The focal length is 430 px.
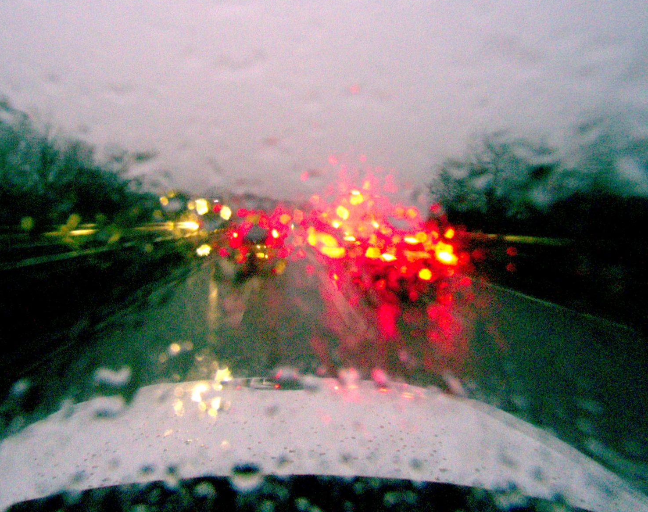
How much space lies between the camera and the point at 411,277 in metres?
9.23

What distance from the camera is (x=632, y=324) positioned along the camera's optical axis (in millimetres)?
6810

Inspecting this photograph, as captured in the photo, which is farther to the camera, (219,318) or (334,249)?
(334,249)

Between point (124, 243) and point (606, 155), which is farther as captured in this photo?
point (606, 155)

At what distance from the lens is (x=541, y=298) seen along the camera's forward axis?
867cm

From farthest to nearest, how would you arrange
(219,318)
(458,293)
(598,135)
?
(598,135) → (458,293) → (219,318)

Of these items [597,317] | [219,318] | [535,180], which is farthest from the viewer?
[535,180]

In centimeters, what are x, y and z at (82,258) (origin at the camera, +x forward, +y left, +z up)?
(839, 512, -7)

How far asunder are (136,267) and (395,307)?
21.6ft

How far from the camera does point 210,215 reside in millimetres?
40457

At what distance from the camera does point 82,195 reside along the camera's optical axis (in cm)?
4161

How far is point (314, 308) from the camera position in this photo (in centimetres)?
702

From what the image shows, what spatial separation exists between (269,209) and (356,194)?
8728 millimetres

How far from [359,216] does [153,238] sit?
32.2ft

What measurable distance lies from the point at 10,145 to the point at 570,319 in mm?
47793

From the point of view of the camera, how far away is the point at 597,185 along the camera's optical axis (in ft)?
61.6

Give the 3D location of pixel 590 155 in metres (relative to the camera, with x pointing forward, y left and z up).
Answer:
(17.57, -10.04, 3.86)

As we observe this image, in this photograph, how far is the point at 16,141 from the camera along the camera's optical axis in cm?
3796

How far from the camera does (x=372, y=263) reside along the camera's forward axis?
9.30 m

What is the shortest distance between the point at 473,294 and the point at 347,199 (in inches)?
422

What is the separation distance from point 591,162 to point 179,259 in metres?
15.6

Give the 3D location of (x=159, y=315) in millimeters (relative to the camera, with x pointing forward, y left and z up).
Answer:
(6497, 2609, -924)
